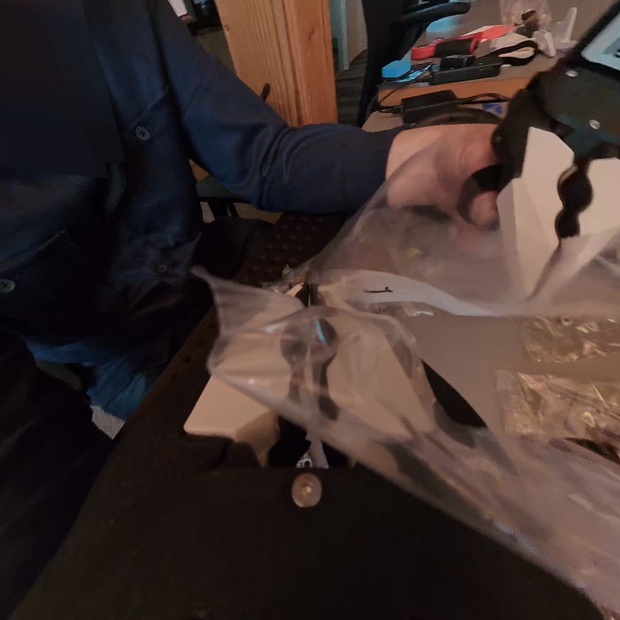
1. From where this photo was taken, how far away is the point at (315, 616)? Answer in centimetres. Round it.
About 4 cm.
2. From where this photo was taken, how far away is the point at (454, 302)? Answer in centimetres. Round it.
About 15 cm.
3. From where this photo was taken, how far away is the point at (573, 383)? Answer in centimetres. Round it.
About 20 cm.
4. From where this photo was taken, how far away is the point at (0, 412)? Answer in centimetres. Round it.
About 19 cm.
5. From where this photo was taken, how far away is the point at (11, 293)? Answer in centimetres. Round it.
About 24 cm.
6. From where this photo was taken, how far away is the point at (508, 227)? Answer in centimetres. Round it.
About 14 cm.
